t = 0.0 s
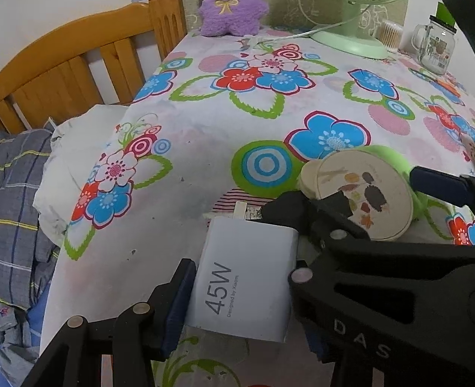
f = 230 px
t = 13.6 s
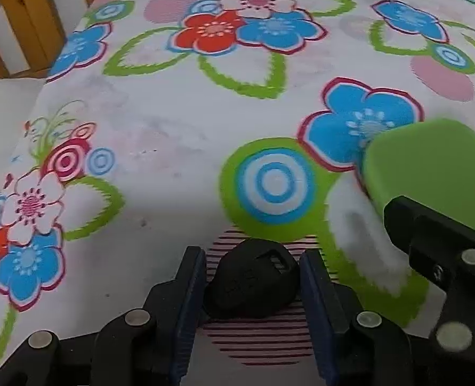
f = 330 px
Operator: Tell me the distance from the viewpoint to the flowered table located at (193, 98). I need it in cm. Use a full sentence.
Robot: The flowered table located at (193, 98) lies at roughly 18.5 cm from the camera.
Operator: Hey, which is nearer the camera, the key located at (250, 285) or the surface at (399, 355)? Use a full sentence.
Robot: For the key located at (250, 285) versus the surface at (399, 355), closer to the camera is the surface at (399, 355).
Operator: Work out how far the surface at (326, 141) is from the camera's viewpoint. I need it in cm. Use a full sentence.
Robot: The camera sees the surface at (326, 141) at a depth of 16.4 cm.
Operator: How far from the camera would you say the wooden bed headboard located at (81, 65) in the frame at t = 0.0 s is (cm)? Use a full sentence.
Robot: Looking through the camera, the wooden bed headboard located at (81, 65) in the frame at t = 0.0 s is about 46.4 cm away.
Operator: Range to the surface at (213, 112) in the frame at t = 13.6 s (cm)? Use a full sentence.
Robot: The depth of the surface at (213, 112) in the frame at t = 13.6 s is 17.8 cm.
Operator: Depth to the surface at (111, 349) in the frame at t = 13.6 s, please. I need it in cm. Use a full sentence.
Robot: The distance between the lens and the surface at (111, 349) in the frame at t = 13.6 s is 6.7 cm.
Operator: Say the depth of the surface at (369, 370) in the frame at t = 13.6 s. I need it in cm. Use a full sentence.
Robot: The z-distance from the camera to the surface at (369, 370) in the frame at t = 13.6 s is 6.3 cm.
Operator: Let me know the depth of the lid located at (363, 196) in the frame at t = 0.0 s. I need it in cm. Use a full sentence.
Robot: The z-distance from the camera to the lid located at (363, 196) in the frame at t = 0.0 s is 13.0 cm.
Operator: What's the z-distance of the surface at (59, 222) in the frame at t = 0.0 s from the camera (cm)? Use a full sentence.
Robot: The depth of the surface at (59, 222) in the frame at t = 0.0 s is 27.5 cm.
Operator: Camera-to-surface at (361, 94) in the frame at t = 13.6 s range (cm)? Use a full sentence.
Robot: Looking through the camera, the surface at (361, 94) in the frame at t = 13.6 s is about 18.5 cm away.
